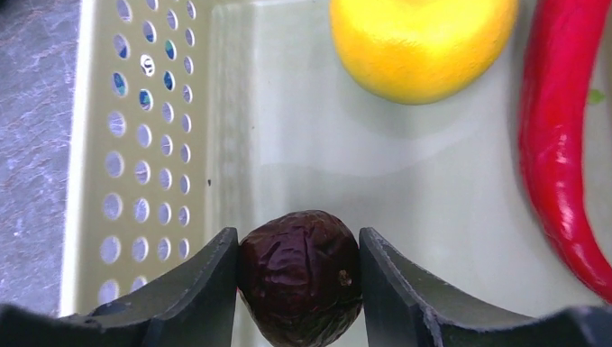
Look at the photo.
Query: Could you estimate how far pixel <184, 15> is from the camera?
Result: 18.1 centimeters
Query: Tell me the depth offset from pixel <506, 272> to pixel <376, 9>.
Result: -2.3 centimeters
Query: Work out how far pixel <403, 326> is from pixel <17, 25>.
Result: 29.0 centimeters
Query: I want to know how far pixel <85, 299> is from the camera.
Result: 11.7 centimeters
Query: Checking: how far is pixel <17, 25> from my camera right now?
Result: 24.7 centimeters
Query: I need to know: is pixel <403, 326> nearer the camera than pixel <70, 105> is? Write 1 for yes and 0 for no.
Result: 1
